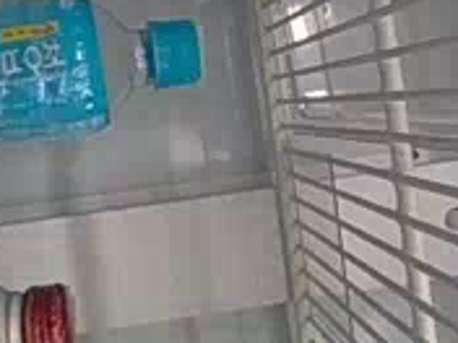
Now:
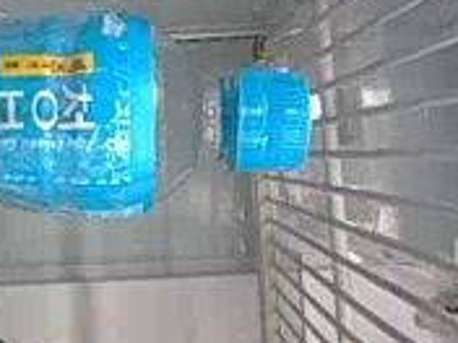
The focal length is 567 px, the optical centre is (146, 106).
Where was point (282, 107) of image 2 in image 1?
moved
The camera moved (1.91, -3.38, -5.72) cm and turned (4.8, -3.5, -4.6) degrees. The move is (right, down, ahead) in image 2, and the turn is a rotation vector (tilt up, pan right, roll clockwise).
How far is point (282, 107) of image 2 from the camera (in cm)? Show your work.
Same point in image 1: it moved, so can't triangulate
Depth by eye ≈ 13.3 cm
